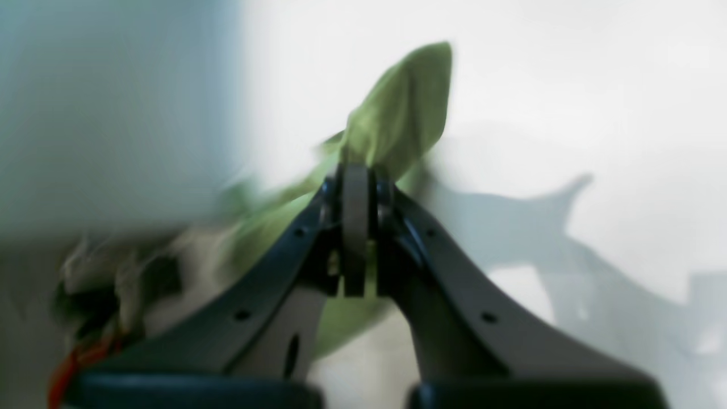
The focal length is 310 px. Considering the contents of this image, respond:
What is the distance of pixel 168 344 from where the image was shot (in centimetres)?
5.0

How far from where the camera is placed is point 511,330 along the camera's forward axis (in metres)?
0.054

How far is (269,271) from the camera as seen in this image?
69 millimetres

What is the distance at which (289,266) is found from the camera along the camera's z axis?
7.1cm

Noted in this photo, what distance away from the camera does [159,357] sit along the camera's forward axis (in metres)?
0.048

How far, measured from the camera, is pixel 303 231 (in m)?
0.084

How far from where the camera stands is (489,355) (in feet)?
0.165

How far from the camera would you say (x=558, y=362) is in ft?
0.158

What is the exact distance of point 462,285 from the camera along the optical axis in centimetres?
6.5
